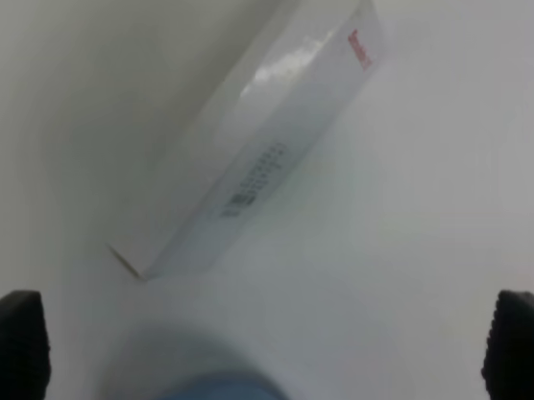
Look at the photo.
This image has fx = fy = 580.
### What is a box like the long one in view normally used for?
It is normally used for packaging and protecting a product.

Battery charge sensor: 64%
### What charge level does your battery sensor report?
The battery sensor reports a charge of 64%.

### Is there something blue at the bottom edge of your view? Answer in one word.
Yes

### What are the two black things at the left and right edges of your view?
They are most likely the fingers of your own gripper.

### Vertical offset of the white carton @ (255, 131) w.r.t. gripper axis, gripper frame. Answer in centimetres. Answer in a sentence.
Move 0.7 cm up.

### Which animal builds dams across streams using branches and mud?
The beaver

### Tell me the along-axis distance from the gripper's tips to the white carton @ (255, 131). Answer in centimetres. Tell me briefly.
The white carton @ (255, 131): 12.0 cm.

